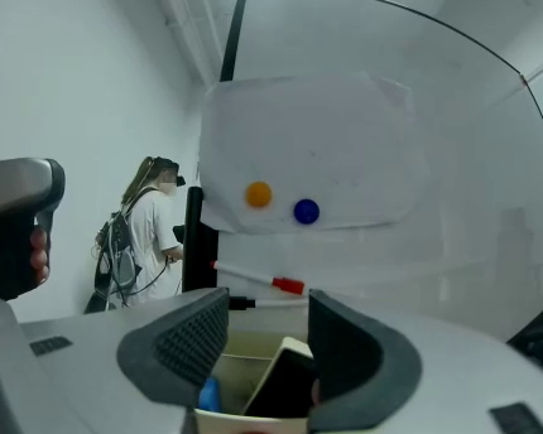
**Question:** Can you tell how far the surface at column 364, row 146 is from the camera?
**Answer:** ~221mm

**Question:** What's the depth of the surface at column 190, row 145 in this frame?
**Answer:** ~2632mm

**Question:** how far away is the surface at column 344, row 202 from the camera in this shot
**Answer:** ~222mm

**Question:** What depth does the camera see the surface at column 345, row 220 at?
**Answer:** ~221mm

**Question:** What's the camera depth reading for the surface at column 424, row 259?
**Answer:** ~216mm

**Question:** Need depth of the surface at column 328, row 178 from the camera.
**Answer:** ~224mm

